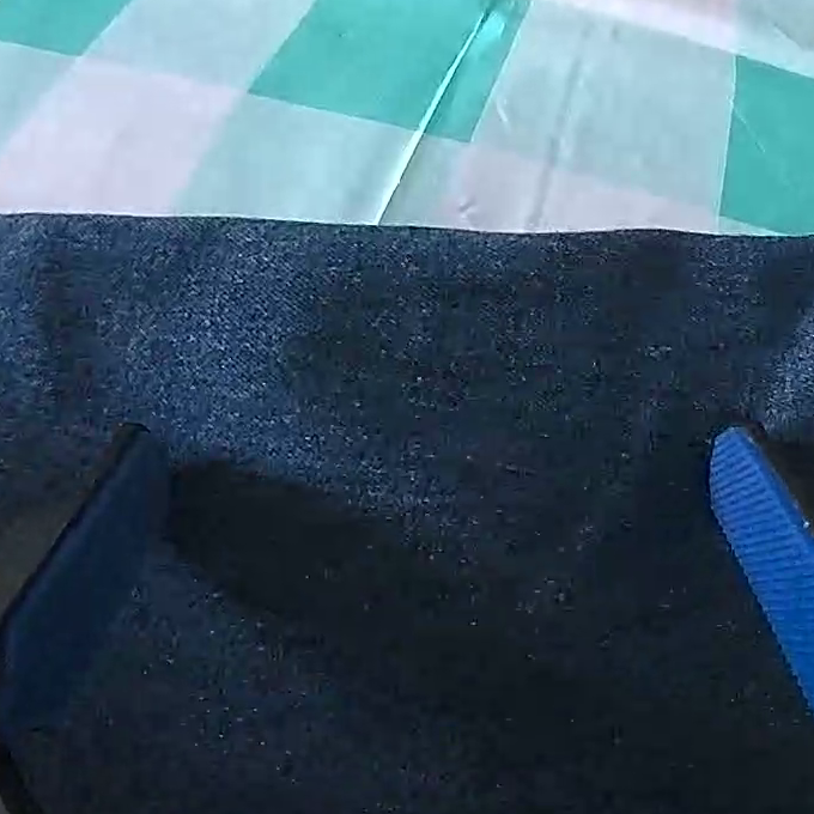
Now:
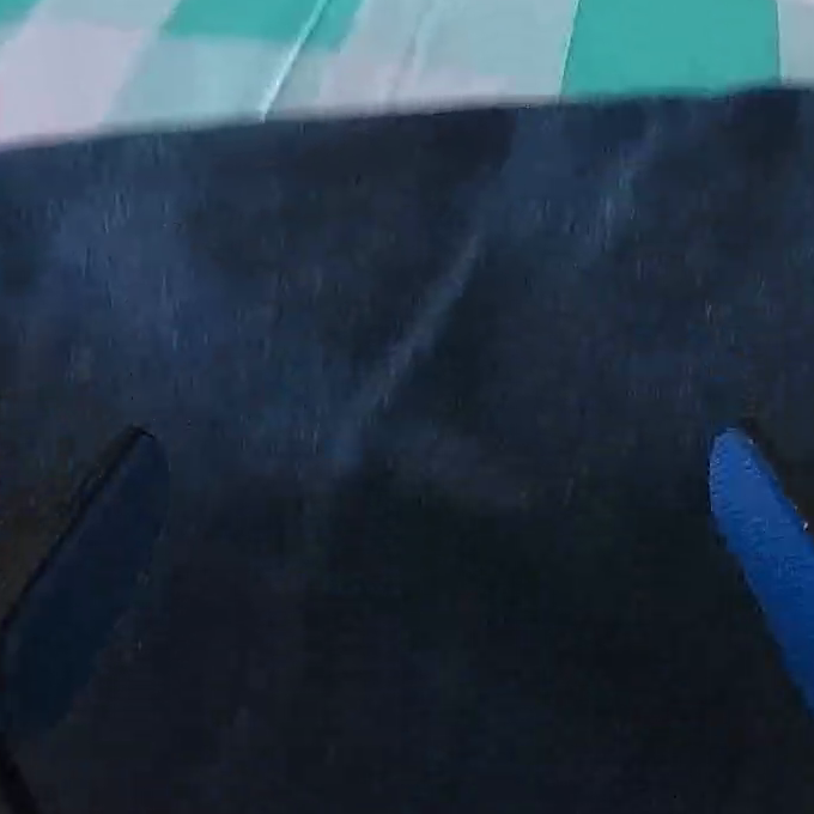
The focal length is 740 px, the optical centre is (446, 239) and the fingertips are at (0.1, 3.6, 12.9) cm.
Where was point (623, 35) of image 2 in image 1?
[770, 145]
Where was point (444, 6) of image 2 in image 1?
[587, 95]
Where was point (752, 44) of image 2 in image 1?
out of view
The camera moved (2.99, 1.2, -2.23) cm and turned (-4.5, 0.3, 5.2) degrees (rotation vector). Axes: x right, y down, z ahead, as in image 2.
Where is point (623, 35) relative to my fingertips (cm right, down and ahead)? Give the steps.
In image 1: (770, 145)
Lens distortion: too large to triangulate
Depth by eye ~ 18.5 cm
Right of the camera ~ 4.6 cm
Down from the camera ~ -5.4 cm
Offset = (right, down, depth) - fingertips = (4.6, -5.4, 18.5) - (0.1, 3.6, 12.9) = (4.5, -9.0, 5.6) cm
Would the fingertips close on that exact spot? no
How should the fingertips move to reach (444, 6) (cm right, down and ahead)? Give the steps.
In image 1: (587, 95)
Lens distortion: small
With the camera's turn undone = (587, 95) rotated by (4.5, -0.3, -5.2) degrees = (569, 22)
Parallax in x = 569 - 444 = 125 px
Pixels from centre = 569 - 446 = 123 px
Depth = (focal length * move right - pixels from centre * move ahead) / parallax = (740 * 2.99 - 123 * (-2.23)) / 125 = (2212.6 - (-274.29)) / 125 = 2486.89 / 125 = 19.9 cm
Right of the camera ~ -0.1 cm
Down from the camera ~ -6.5 cm
Offset = (right, down, depth) - fingertips = (-0.1, -6.5, 19.9) - (0.1, 3.6, 12.9) = (-0.2, -10.1, 7.0) cm
Would the fingertips close on that exact spot? no
